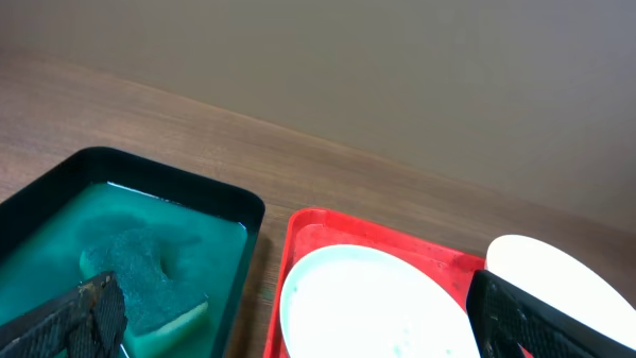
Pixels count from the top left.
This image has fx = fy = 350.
Measured left/right from the fingertips, the tray at pixel (321,228) sits 28mm to the right.
In camera coordinates, the tray at pixel (321,228) has a depth of 402mm.
